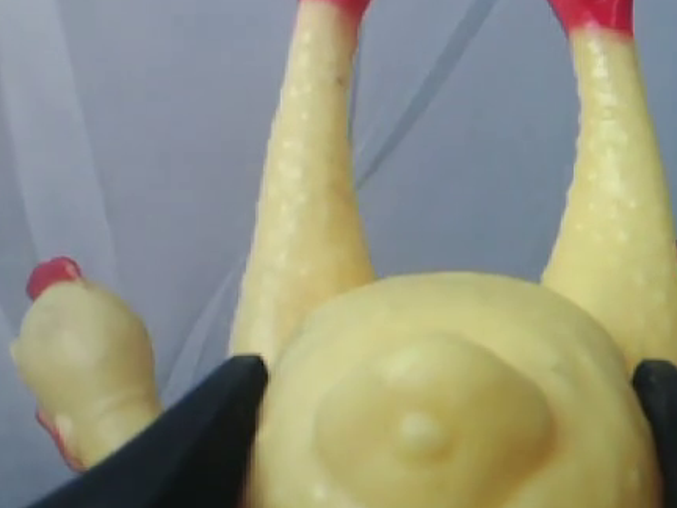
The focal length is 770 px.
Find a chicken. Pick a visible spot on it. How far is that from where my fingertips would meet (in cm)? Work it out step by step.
Where the fingertips would meet: at (455, 410), depth ~ 12.0 cm
Chicken: at (82, 353), depth ~ 24.7 cm
Forward = object depth - fingertip depth = 24.7 - 12.0 = 12.7 cm
Right of the fingertips ~ -11.7 cm
Down from the fingertips ~ 1.5 cm
Distance = sqrt(forward**2 + right**2 + down**2) = sqrt(12.7**2 + (-11.7)**2 + 1.5**2) = 17.3 cm
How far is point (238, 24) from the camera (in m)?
0.370
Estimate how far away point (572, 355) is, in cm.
10.8
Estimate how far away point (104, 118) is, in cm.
36.1
